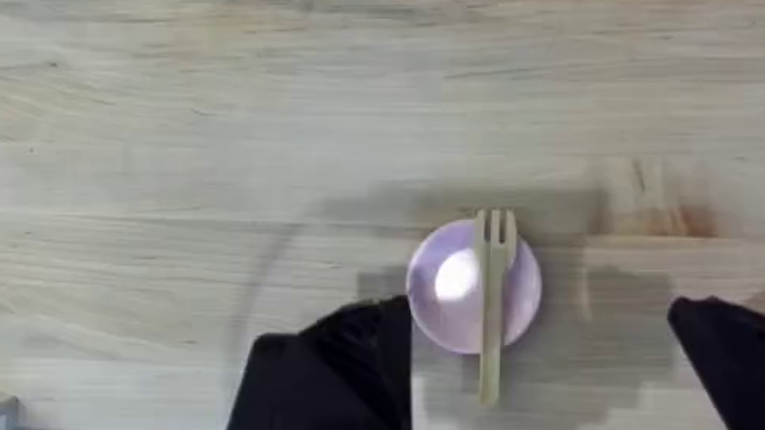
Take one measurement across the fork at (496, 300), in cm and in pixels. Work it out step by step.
True size: about 11.6 cm
Edges: (496, 209), (496, 404)
Size in the image = 404 - 209 = 195 px
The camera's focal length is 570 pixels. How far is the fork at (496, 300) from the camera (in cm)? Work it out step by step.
Distance from the camera = focal length * true size / size in the image = 570 * 11.6 / 195 = 33.9 cm
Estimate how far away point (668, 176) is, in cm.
34.0
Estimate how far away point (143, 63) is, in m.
0.36
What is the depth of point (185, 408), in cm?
36.1
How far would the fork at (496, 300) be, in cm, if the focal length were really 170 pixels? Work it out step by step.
Distance from the camera = focal length * true size / size in the image = 170 * 11.6 / 195 = 10.1 cm
